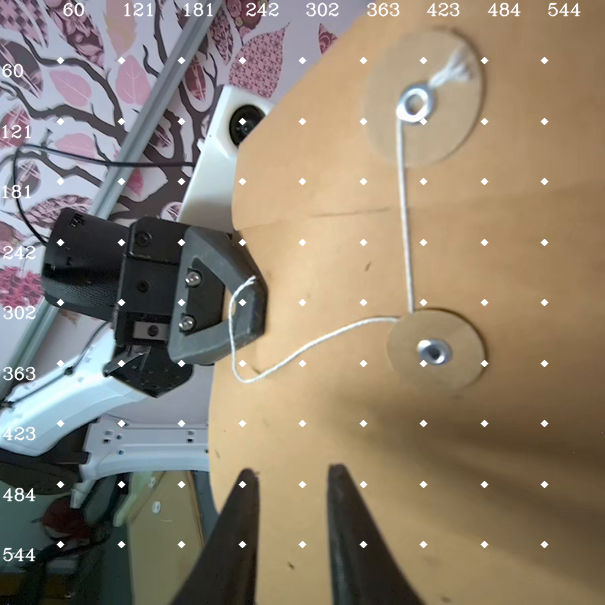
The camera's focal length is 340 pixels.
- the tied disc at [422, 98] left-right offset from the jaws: 0.026 m right
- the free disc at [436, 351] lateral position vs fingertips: 0.033 m right
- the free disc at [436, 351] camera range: 0.077 m
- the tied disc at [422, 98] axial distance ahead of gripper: 0.015 m
